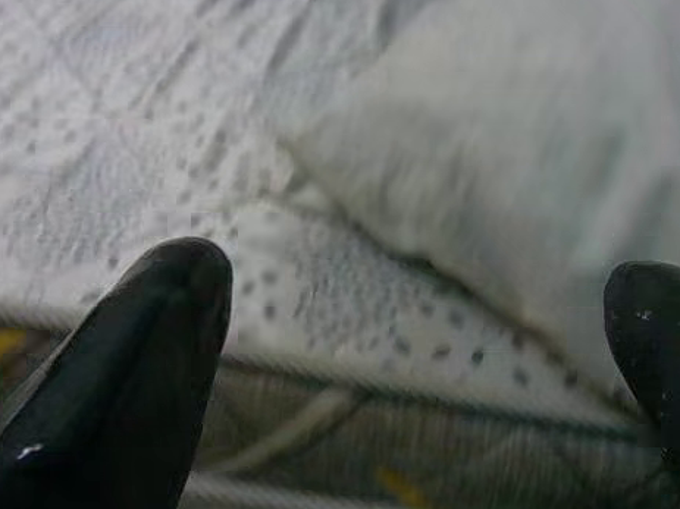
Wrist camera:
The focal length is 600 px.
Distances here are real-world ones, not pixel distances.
Between pixel column 611, row 154 and pixel column 579, row 231, the distance is 30 millimetres.
Checking pixel column 582, row 57 against pixel column 3, row 223, the farther from the camera turns out to be pixel column 3, row 223.
The additional distance from the camera to pixel column 453, row 298, beyond pixel column 579, row 231, is 78 millimetres.
Of pixel column 611, row 154 and pixel column 146, row 270, the one with the larger depth is pixel column 611, row 154.
The distance between the lens and pixel column 250, row 47 is 463 millimetres.
The distance from pixel column 453, row 298 to pixel column 582, row 57 is 127 millimetres.
